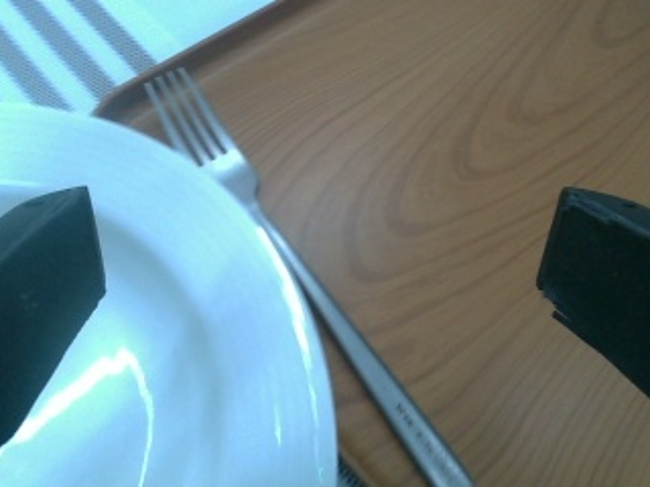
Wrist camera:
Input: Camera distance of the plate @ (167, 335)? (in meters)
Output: 0.143 meters.
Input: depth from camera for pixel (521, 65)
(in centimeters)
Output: 24.2 centimeters.
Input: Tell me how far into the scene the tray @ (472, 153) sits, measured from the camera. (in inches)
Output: 8.4 inches.
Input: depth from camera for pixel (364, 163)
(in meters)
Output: 0.200 meters.
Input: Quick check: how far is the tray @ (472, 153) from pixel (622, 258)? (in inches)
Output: 5.8 inches.
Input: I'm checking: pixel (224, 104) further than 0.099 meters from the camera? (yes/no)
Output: Yes.
